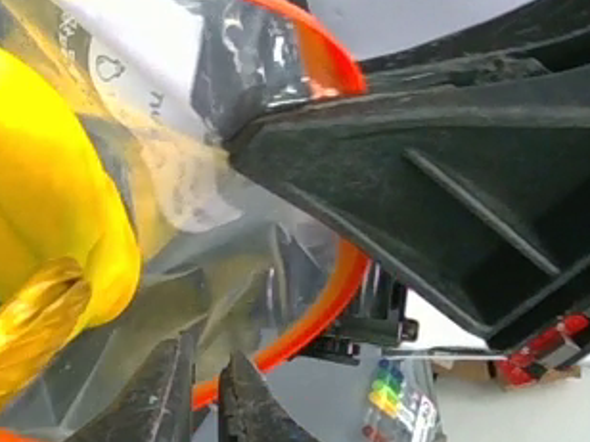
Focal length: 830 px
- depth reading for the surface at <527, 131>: 17.8 cm
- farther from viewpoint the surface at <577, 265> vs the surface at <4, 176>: the surface at <577, 265>
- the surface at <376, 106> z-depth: 17.0 cm
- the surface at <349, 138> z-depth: 17.0 cm
